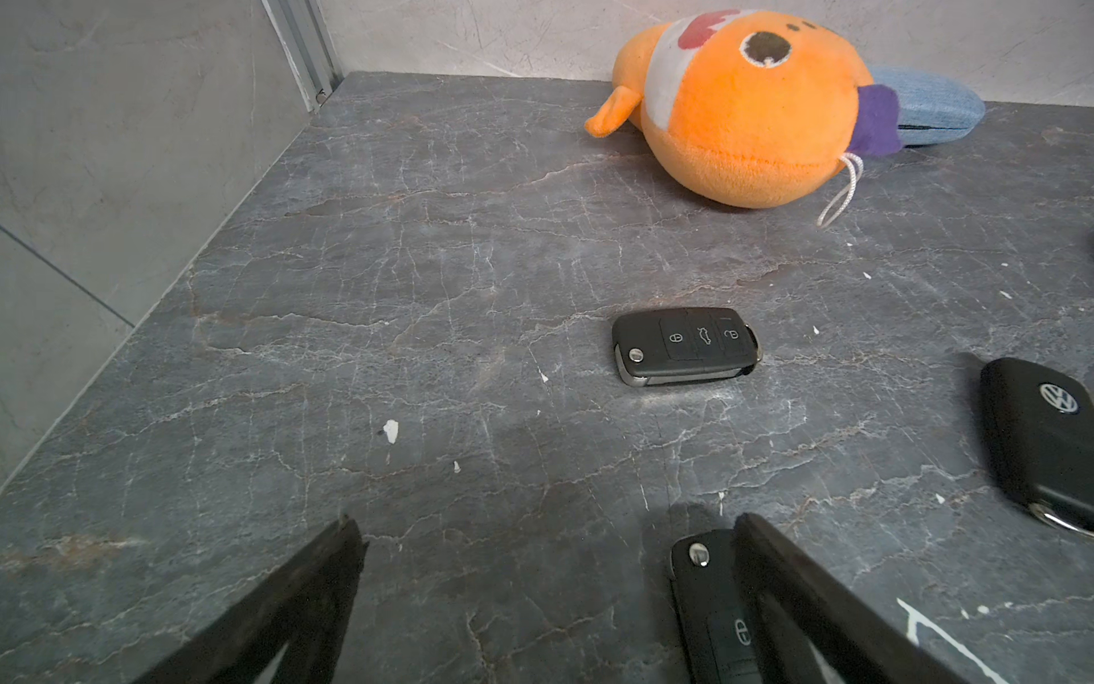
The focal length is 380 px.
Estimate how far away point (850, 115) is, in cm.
18.3
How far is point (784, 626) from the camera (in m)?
0.082
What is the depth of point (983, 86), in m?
0.358
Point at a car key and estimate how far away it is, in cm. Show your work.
Location: (674, 345)
Endpoints: (614, 351), (756, 337)
Apparent size = sqrt((756 - 614)**2 + (351 - 337)**2) = 143 px
Physical size ~ 6.8 cm
Depth = focal length * physical size / apparent size = 380 * 6.8 / 143 = 18.1 cm
